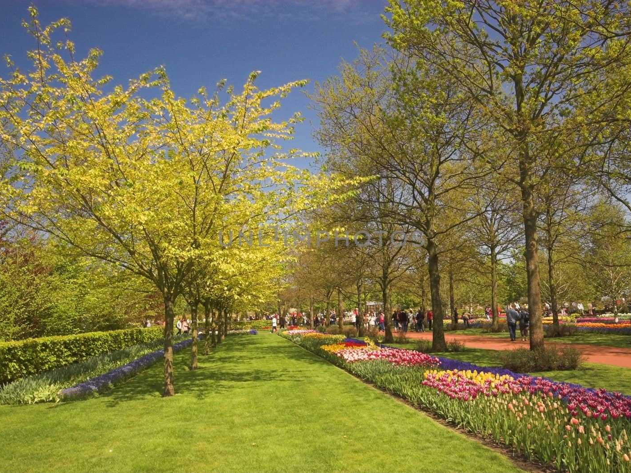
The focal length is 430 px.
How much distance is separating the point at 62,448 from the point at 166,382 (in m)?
3.56

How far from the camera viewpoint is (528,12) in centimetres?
814

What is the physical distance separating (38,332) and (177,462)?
1657 cm

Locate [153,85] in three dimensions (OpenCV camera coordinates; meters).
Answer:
(-3.56, -3.31, 9.40)

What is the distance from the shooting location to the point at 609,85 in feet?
30.3

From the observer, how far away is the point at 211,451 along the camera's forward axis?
5809mm

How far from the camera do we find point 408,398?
8223mm

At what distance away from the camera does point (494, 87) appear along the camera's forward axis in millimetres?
15033

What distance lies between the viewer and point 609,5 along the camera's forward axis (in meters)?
7.52

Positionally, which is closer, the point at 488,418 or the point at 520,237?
the point at 488,418

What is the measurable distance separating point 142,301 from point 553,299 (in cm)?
2194

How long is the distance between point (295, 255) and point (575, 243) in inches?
595

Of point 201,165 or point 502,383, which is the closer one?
point 502,383

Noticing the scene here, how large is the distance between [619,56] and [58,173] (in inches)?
392

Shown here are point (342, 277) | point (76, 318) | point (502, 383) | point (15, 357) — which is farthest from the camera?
point (342, 277)

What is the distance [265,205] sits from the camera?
32.7 ft

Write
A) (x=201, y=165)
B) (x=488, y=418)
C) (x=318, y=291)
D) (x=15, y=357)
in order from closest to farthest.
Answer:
(x=488, y=418), (x=201, y=165), (x=15, y=357), (x=318, y=291)

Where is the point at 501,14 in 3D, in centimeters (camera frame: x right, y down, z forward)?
(530, -635, 1211)

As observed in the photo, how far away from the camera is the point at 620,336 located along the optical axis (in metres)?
20.3

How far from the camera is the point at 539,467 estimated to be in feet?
15.7

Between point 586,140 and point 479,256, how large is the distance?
64.1 ft

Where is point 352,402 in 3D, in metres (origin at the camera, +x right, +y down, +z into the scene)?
(0.74, 3.25, 8.36)

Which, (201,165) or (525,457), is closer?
(525,457)
